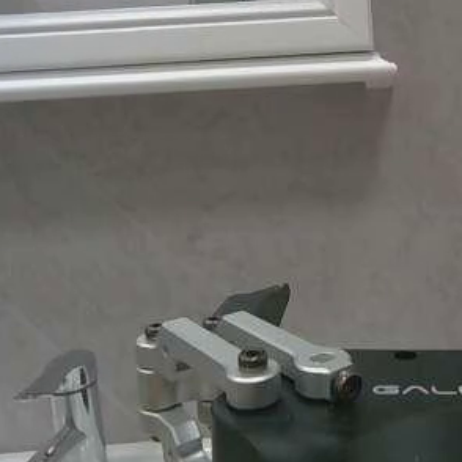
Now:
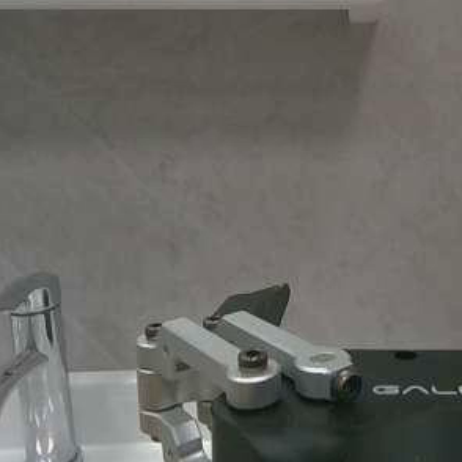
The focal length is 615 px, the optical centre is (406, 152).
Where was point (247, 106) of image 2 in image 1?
[270, 175]
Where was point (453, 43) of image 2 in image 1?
out of view
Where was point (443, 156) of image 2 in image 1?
out of view
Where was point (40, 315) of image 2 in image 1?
[77, 393]
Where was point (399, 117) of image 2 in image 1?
[419, 177]
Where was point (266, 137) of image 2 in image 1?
[289, 204]
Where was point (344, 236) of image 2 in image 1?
[371, 297]
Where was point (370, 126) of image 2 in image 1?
[390, 188]
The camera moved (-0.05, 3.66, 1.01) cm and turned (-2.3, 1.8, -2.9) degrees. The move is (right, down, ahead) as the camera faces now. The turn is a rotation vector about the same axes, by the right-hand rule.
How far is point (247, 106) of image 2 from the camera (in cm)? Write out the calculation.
Match in image 1: (270, 175)
Lens distortion: small
Without the rotation = (270, 175) rotated by (2.3, -1.8, 2.9) degrees = (249, 143)
Parallax in y = 143 - 106 = 37 px
Pixels from centre = 143 - 152 = -9 px
Depth = (focal length * move down - pixels from centre * move ahead) / parallax = (615 * 3.66 - (-9) * 1.01) / 37 = (2250.9 - (-9.09)) / 37 = 2259.99 / 37 = 61.1 cm
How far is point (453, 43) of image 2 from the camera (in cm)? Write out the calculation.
Match in image 1: out of view, so can't triangulate
Depth: about 61.7 cm
